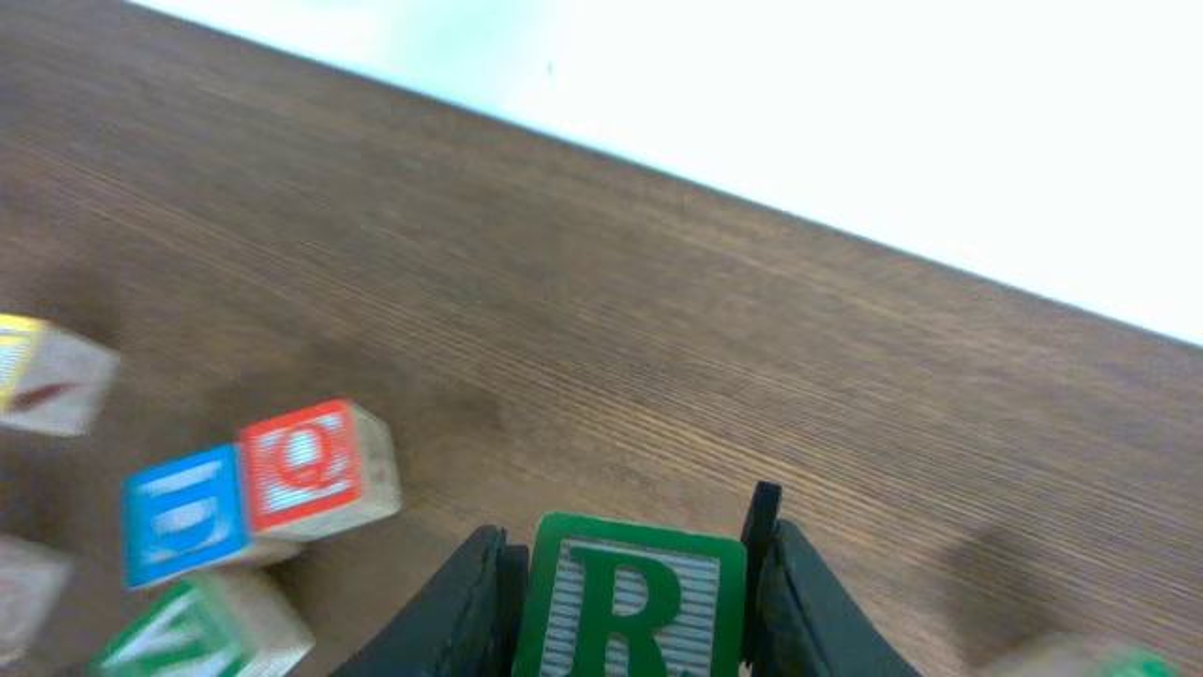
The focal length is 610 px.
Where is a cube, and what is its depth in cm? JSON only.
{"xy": [181, 497], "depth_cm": 16.3}
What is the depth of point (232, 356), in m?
0.211
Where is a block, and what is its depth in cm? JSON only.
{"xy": [320, 463], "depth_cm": 16.5}
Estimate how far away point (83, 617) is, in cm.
18.3
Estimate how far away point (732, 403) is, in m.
0.197
